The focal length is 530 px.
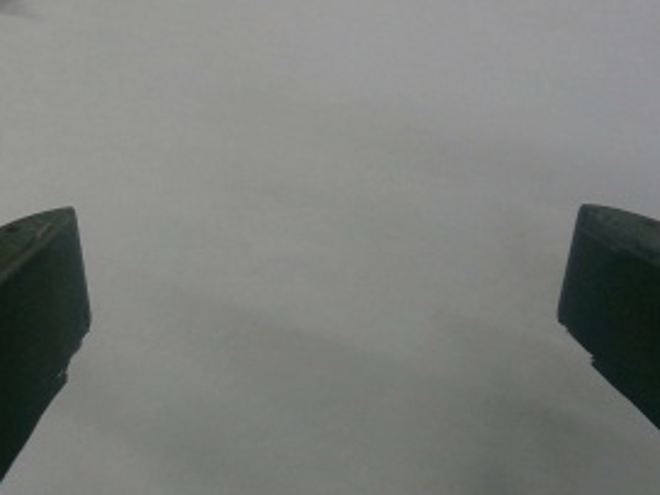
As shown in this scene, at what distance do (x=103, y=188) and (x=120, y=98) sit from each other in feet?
0.11

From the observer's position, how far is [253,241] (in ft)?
0.43

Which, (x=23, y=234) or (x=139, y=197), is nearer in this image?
(x=23, y=234)

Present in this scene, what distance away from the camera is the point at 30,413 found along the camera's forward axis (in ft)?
0.23

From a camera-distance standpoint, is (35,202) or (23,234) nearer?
(23,234)

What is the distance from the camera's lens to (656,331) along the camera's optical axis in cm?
7.7

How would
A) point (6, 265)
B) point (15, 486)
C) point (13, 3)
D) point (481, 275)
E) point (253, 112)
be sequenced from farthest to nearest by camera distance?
1. point (13, 3)
2. point (253, 112)
3. point (481, 275)
4. point (15, 486)
5. point (6, 265)

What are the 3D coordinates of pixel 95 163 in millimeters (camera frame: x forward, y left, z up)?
(143, 66, 24)

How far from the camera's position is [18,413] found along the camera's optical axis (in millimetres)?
69

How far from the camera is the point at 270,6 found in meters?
0.17

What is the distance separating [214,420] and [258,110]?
0.287 feet

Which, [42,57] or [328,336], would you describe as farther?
[42,57]

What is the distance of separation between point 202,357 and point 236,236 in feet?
0.10

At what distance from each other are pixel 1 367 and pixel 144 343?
0.179ft

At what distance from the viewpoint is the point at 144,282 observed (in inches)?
4.97

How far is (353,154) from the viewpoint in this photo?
14.6cm

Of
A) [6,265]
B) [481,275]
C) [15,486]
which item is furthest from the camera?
[481,275]

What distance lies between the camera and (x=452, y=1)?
6.90 inches

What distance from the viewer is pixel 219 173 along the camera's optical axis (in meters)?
0.14

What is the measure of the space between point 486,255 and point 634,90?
2.88 inches

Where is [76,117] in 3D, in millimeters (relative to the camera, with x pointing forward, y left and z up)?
(150, 76, 39)

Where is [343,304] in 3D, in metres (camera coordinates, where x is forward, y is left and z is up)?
(0.125, -0.003, -0.013)

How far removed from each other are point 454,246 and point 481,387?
34 mm
